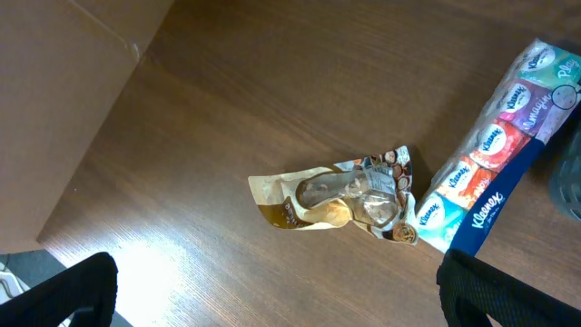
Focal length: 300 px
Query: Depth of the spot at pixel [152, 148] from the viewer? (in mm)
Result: around 510 mm
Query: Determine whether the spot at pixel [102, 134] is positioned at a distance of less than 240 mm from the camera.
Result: nope
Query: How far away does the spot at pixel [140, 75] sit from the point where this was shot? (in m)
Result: around 0.546 m
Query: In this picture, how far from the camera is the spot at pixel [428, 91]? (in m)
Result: around 0.417 m
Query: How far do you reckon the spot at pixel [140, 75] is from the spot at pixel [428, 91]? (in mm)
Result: around 496 mm
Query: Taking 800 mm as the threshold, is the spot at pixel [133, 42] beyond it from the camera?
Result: nope
